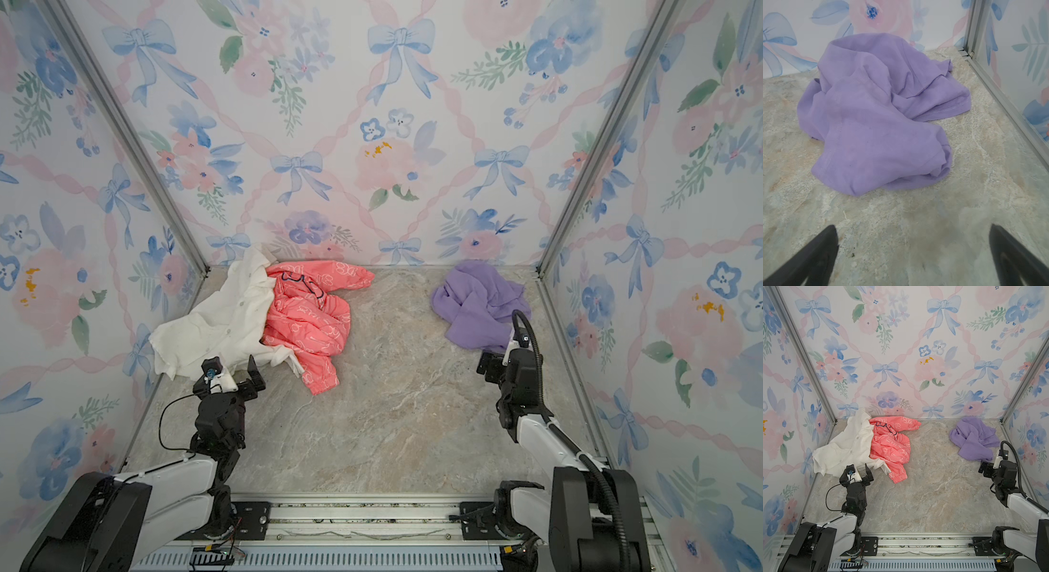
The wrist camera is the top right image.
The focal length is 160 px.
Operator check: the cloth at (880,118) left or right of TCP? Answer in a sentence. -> For alignment with the cloth at (880,118), the direction of travel is left.
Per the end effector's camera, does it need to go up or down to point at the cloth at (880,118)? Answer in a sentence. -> Going by the hand-eye camera, the hand must shift toward the cloth at (880,118) up.
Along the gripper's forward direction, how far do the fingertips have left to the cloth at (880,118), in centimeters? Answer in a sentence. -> The axial distance from the jaws to the cloth at (880,118) is 12.6 centimetres.
